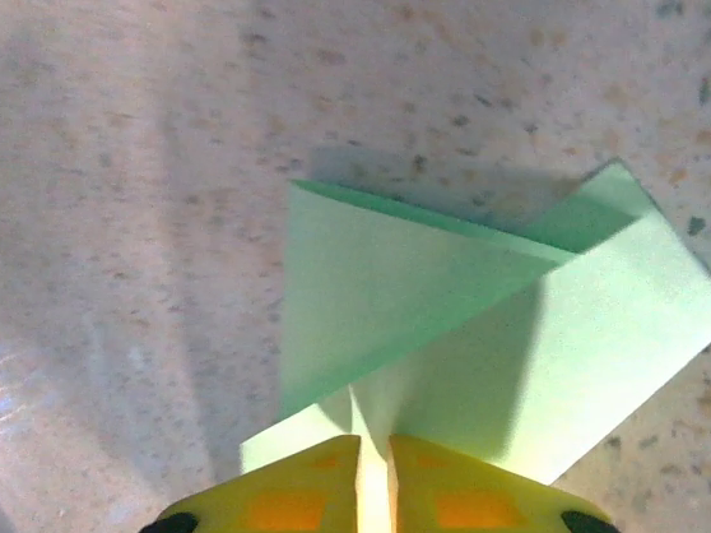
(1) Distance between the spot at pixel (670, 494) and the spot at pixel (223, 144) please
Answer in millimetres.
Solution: 114 millimetres.
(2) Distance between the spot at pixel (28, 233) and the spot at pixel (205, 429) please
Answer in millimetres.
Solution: 122 millimetres.
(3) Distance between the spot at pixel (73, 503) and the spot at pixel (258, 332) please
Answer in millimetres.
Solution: 229 millimetres.
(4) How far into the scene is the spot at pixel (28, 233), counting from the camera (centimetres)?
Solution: 21.3 centimetres.
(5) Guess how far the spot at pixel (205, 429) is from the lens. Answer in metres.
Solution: 0.163 metres.
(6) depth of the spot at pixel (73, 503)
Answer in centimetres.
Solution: 27.9 centimetres.
